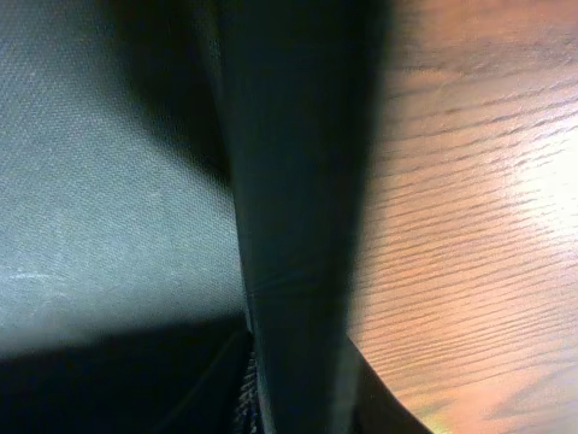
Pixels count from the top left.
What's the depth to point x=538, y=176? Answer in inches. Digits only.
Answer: 5.2
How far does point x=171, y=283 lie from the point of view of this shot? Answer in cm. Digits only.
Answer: 12.0
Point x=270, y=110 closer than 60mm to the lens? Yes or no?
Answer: no
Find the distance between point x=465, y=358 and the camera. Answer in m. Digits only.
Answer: 0.191
